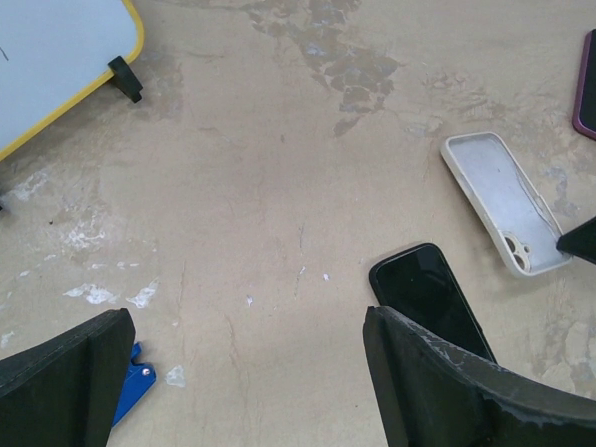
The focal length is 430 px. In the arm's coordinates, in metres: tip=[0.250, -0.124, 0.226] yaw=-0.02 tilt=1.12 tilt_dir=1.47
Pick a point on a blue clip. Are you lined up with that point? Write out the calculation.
Blue clip: at (140, 377)
Where the gripper would land if lowered vertically: (221, 347)
Offset right in the picture: about -0.059 m
Offset up in the picture: about -0.024 m
Picture right, in the arm's axes = (cos(yaw), sin(yaw)) = (cos(-0.02), sin(-0.02)) = (1.000, -0.020)
Picture up, in the arm's axes = (-sin(yaw), cos(yaw)) = (0.020, 1.000)
Move = offset right * picture right + offset up * picture up = -0.059 * (1.000, -0.020) + (-0.024) * (0.020, 1.000) = (-0.059, -0.023) m
Target = tip + move = (0.250, -0.124) + (-0.059, -0.023) = (0.191, -0.147) m
Distance to move = sqrt((-0.059)^2 + (-0.023)^2) = 0.063 m
Lined up (within 0.02 m)? 0.063 >= 0.02, so no
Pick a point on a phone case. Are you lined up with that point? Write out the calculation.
Phone case: at (508, 204)
Where the gripper would land if lowered vertically: (221, 347)
Offset right in the picture: about 0.281 m
Offset up in the picture: about 0.140 m
Picture right, in the arm's axes = (cos(yaw), sin(yaw)) = (cos(-0.02), sin(-0.02)) = (1.000, -0.020)
Picture up, in the arm's axes = (-sin(yaw), cos(yaw)) = (0.020, 1.000)
Move = offset right * picture right + offset up * picture up = 0.281 * (1.000, -0.020) + 0.140 * (0.020, 1.000) = (0.284, 0.134) m
Target = tip + move = (0.250, -0.124) + (0.284, 0.134) = (0.534, 0.010) m
Distance to move = sqrt(0.284^2 + 0.134^2) = 0.314 m
Lined up (within 0.02 m)? 0.314 >= 0.02, so no
